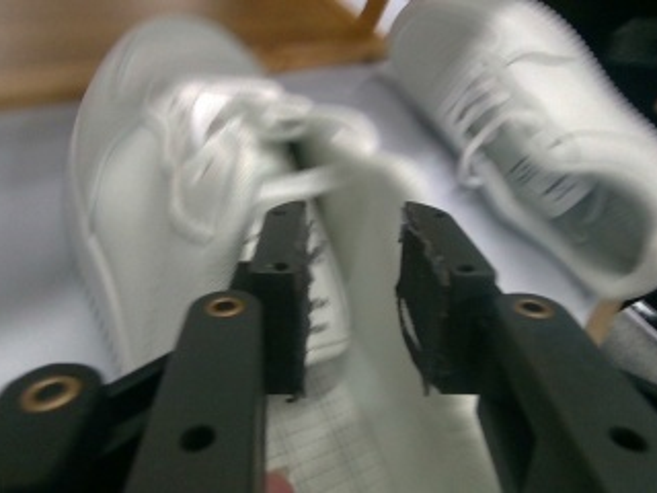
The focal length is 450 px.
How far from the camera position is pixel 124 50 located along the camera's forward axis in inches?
7.73

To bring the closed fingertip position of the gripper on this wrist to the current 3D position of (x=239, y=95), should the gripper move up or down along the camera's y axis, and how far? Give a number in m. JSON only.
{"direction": "up", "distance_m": 0.056}

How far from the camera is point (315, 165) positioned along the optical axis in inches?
6.08

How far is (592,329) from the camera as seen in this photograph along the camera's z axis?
0.292 meters

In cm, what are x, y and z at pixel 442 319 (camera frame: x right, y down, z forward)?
(2.1, 1.4, 8.3)

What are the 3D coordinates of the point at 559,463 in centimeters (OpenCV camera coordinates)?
(2.8, 2.6, 5.3)

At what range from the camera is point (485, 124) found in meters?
0.306

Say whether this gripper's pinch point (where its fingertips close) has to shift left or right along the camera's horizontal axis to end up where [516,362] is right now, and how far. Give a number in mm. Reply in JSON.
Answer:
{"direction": "right", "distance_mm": 19}

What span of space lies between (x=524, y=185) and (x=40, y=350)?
29.0 centimetres

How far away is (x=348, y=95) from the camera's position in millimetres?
357

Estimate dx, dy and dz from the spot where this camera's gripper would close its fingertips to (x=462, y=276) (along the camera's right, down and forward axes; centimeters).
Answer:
(1.5, 0.3, -3.1)

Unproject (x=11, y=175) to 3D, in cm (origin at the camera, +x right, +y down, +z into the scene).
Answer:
(-14.2, -3.2, 19.8)

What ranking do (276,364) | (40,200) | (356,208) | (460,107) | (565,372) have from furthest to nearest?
1. (460,107)
2. (40,200)
3. (356,208)
4. (276,364)
5. (565,372)

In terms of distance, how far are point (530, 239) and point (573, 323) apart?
0.281 metres

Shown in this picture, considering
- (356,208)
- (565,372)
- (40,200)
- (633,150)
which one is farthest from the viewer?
(633,150)

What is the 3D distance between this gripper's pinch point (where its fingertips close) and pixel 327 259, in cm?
5.0

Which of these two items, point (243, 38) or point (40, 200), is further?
point (243, 38)

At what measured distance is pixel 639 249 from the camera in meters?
0.291

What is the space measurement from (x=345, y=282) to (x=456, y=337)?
0.272ft

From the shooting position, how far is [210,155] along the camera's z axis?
0.106 m

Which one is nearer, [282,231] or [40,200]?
[282,231]

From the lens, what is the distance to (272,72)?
32.9 cm

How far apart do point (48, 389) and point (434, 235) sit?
7.4 cm

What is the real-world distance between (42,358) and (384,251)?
0.128 metres

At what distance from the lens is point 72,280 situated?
0.588ft

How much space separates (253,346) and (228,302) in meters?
0.014

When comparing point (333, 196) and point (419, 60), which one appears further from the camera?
point (419, 60)
